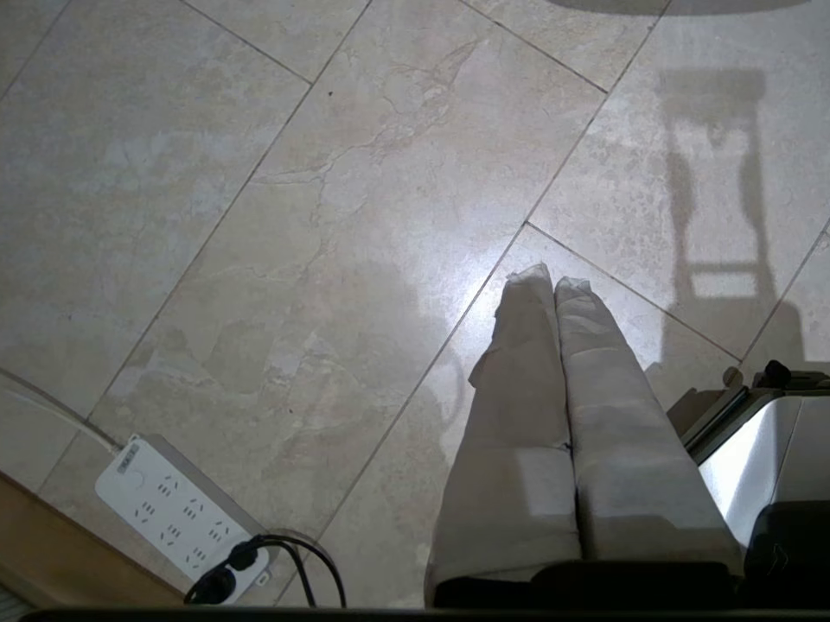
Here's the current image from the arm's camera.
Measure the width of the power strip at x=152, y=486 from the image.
Looks like 9.9 cm.
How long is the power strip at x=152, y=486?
Approximately 18.3 cm.
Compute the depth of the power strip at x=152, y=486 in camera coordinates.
Around 68.4 cm.
